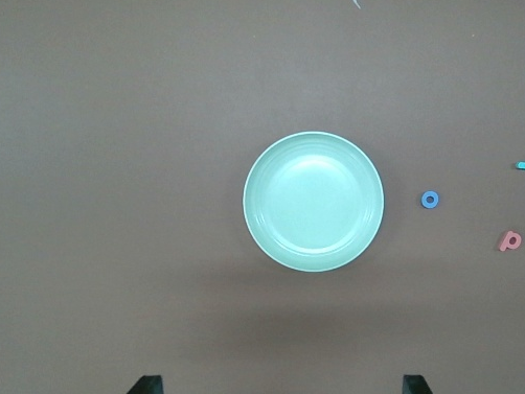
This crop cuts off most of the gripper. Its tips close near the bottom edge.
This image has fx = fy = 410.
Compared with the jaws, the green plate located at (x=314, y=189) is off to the right.
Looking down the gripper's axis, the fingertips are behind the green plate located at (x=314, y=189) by 428 mm.
